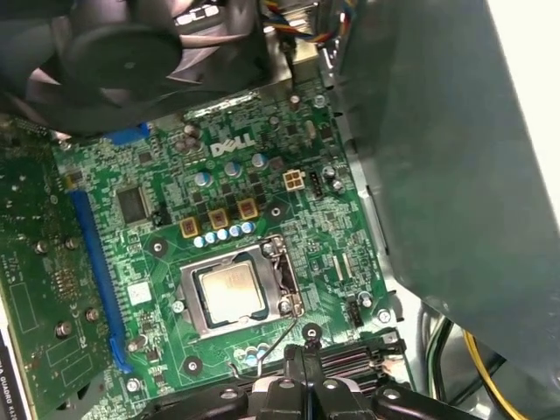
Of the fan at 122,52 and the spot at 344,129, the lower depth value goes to the fan at 122,52.
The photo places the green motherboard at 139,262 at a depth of 21 cm.
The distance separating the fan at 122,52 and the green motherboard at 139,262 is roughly 14 cm.
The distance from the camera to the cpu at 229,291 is 20 cm.
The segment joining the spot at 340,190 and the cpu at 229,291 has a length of 9 cm.
